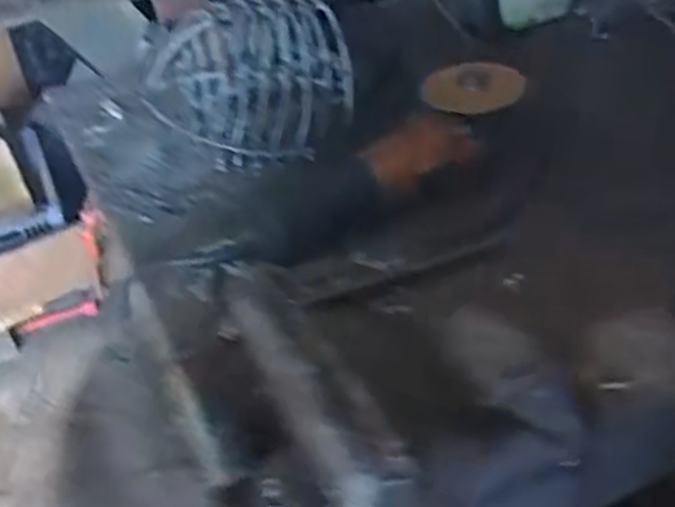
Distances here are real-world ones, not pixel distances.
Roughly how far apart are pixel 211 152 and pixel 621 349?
1.716 ft

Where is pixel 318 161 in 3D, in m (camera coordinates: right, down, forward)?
(-0.018, -0.087, 0.799)

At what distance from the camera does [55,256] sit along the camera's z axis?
1838mm

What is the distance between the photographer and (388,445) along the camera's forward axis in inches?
11.74

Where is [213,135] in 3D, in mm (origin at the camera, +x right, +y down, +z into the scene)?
(-128, -122, 886)

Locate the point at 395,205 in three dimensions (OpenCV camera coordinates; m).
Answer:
(0.054, -0.044, 0.774)

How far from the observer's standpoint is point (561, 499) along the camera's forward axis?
37.9cm

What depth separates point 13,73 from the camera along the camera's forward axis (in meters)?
2.46

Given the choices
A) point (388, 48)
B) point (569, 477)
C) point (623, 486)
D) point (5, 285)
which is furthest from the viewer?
point (5, 285)

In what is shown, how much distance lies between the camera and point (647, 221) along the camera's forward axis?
0.75m

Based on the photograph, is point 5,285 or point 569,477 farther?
point 5,285

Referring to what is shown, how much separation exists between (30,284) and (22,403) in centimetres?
26.3

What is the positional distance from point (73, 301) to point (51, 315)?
0.07 meters

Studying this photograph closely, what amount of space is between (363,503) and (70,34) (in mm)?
1952

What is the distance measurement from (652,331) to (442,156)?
0.37 m

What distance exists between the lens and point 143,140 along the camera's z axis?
886 millimetres

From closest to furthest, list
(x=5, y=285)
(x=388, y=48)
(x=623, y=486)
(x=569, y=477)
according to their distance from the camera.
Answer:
(x=569, y=477) → (x=623, y=486) → (x=388, y=48) → (x=5, y=285)

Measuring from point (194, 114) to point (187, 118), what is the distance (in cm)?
1.2

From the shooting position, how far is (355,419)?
12.04 inches

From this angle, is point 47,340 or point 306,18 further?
point 47,340

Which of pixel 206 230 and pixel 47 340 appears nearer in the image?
pixel 206 230

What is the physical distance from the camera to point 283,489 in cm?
37.5

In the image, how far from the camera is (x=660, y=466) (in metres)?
0.43
